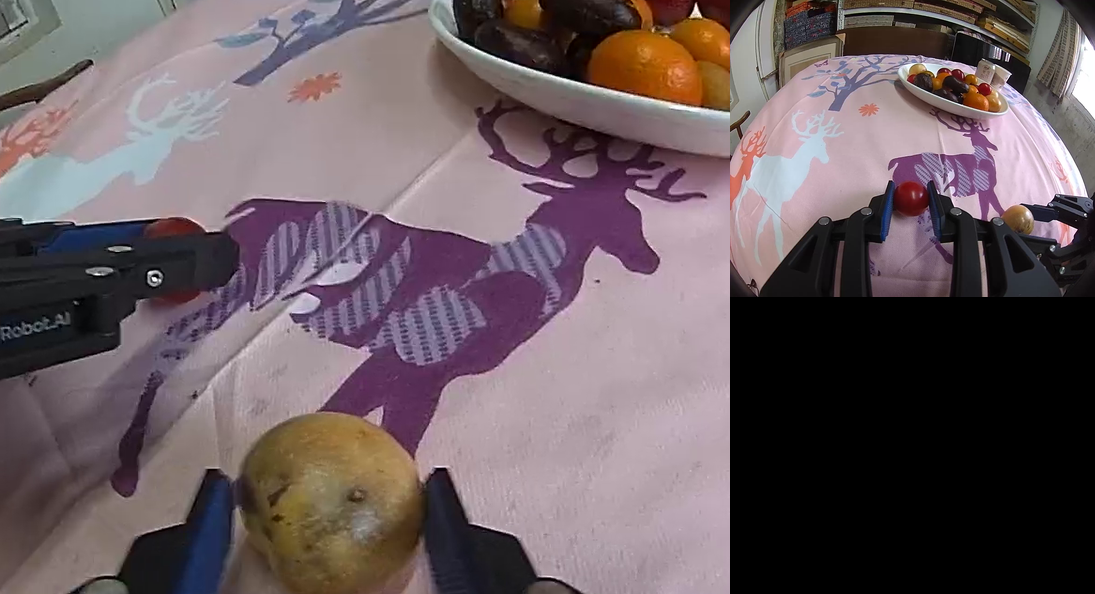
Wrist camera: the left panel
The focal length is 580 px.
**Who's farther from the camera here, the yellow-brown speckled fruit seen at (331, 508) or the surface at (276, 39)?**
The surface at (276, 39).

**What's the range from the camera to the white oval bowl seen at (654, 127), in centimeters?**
19cm.

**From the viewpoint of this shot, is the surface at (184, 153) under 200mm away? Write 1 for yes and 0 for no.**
0

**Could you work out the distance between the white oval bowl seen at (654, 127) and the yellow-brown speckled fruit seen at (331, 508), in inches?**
7in.

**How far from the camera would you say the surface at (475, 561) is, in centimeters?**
9cm.

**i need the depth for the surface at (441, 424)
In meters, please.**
0.15m.

